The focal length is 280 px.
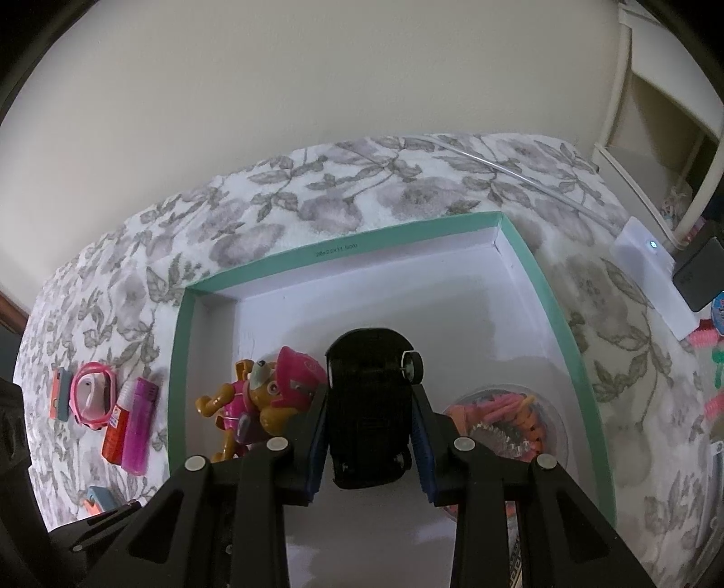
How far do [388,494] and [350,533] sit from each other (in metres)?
0.031

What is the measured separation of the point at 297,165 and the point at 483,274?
9.09 inches

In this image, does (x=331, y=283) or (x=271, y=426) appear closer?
(x=271, y=426)

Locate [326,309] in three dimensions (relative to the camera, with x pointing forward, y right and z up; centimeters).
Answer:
(17.8, -2.6, 0.6)

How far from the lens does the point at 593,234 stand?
0.181m

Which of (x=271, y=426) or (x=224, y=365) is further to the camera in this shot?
(x=224, y=365)

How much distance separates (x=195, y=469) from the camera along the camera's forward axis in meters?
0.062

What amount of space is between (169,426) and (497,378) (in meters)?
0.192

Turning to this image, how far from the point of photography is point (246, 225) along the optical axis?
0.768ft

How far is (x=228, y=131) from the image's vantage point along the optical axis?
0.860 feet

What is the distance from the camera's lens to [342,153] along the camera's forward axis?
0.877 feet

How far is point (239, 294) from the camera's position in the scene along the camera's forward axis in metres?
0.187

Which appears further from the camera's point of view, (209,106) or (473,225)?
(209,106)

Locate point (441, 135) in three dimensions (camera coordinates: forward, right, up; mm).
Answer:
(270, 88, 218)

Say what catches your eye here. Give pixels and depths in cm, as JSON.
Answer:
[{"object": "black toy car", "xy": [369, 407], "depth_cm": 10.6}, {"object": "teal-rimmed box", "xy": [344, 239], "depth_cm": 16.8}]

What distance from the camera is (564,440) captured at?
0.349ft

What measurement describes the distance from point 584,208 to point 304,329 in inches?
11.01

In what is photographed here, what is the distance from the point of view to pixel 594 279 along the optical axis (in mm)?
162
